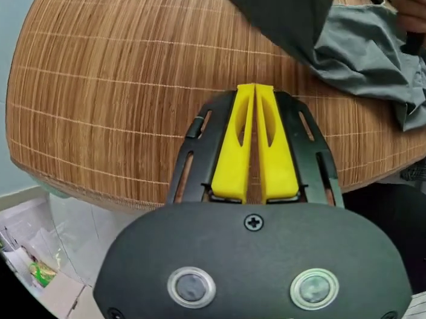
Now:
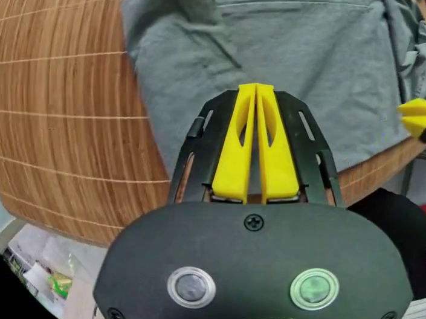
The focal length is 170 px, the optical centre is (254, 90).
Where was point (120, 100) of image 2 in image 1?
[163, 73]
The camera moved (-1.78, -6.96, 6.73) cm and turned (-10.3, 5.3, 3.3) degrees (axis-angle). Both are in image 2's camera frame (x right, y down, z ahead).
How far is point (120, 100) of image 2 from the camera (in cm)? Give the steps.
Same point in image 1: (163, 73)
Lens distortion: too large to triangulate
Estimated depth ≈ 15.1 cm
